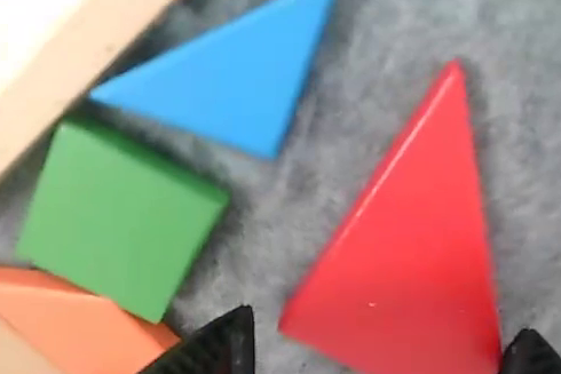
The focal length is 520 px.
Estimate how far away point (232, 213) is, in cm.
11.9
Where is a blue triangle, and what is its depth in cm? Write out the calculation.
Location: (228, 74)
Endpoints: (213, 28), (276, 153)
Span in pixels = √((276 - 213)² + (153 - 28)²) = 140 px
True span ≈ 2.5 cm
Depth = focal length × true span / span in pixels = 520 × 2.5 / 140 = 9.3 cm
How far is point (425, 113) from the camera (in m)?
0.10
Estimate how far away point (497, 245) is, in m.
0.12
